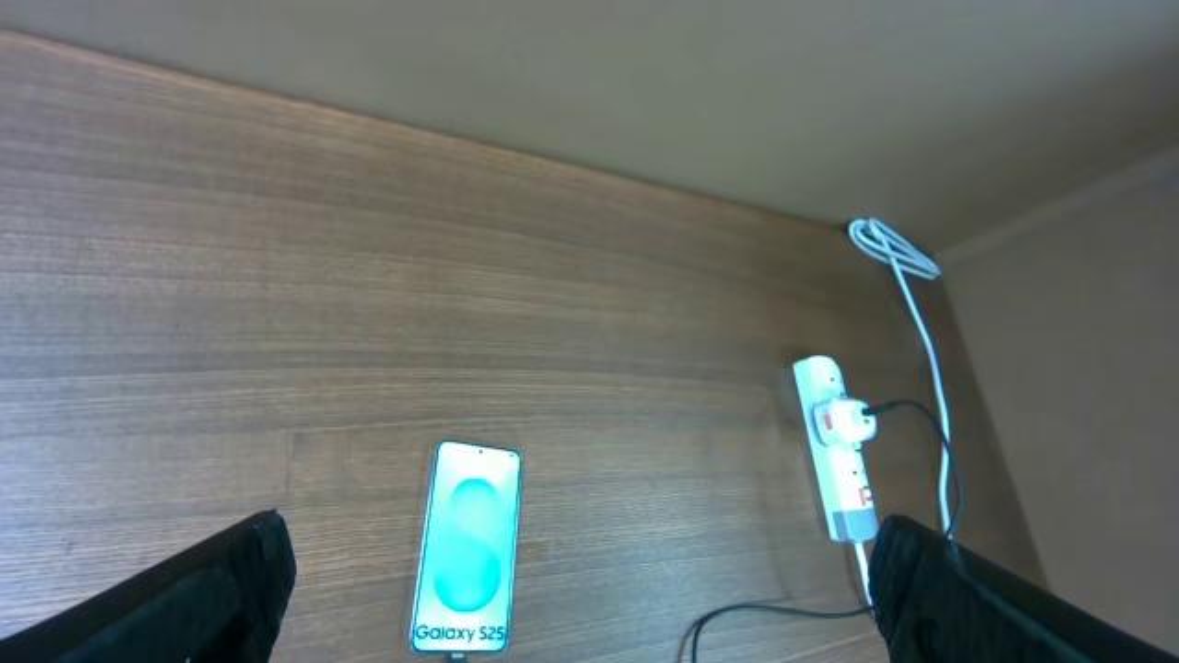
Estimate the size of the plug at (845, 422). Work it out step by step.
True size: about 6.4 cm
Edges: (815, 422), (875, 422)
Apparent size = 875 - 815 = 60 px
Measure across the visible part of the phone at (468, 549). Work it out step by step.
True size: about 6.9 cm
Edges: (423, 544), (514, 555)
Apparent size = sqrt((514 - 423)^2 + (555 - 544)^2) = 92 px
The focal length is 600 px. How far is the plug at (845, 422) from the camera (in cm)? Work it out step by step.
Distance = focal length * true size / apparent size = 600 * 6.4 / 60 = 64.0 cm
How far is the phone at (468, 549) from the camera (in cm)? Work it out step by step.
Distance = focal length * true size / apparent size = 600 * 6.9 / 92 = 45.0 cm
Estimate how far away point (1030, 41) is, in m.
0.540
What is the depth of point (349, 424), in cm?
43.0
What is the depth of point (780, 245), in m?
0.766
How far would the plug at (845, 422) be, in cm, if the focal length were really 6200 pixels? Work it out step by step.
Distance = focal length * true size / apparent size = 6200 * 6.4 / 60 = 661.3 cm
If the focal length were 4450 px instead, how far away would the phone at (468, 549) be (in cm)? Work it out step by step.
Distance = focal length * true size / apparent size = 4450 * 6.9 / 92 = 333.8 cm
